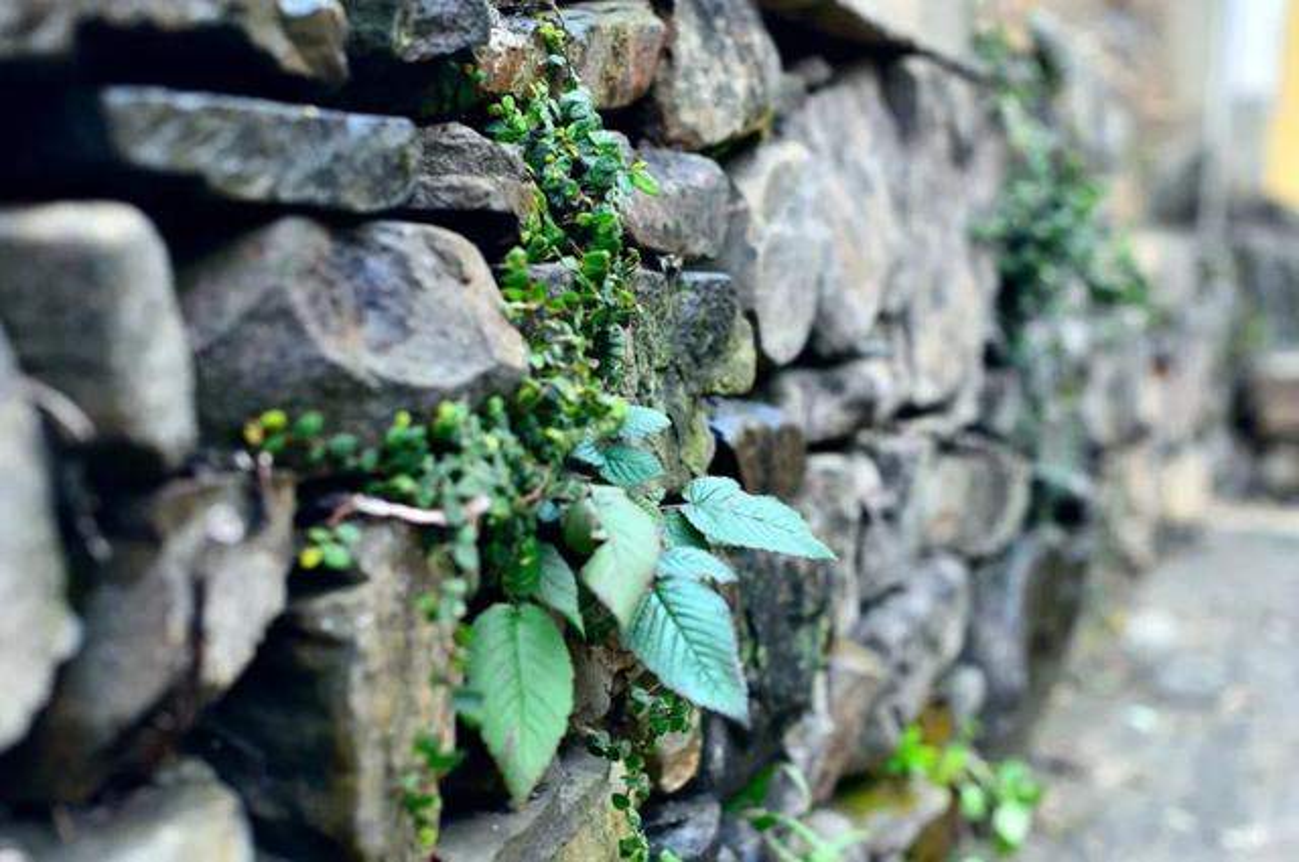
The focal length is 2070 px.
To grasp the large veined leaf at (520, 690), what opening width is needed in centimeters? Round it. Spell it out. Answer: four centimetres
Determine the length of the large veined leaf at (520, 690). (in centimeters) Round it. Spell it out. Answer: eight centimetres
